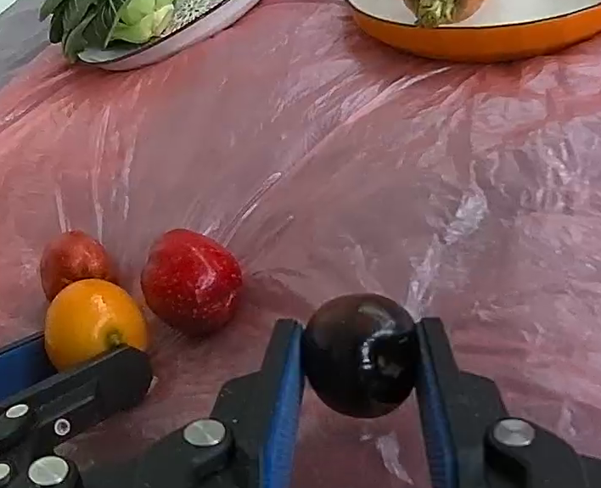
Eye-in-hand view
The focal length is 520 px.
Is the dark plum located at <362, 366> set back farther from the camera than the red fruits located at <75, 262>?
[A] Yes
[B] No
B

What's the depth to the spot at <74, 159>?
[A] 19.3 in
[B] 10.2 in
B

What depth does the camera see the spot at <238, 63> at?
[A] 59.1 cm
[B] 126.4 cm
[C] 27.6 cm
C

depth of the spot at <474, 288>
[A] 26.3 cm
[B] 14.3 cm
B

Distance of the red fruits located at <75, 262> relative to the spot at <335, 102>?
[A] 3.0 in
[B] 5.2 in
B

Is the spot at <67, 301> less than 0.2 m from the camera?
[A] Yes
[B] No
A

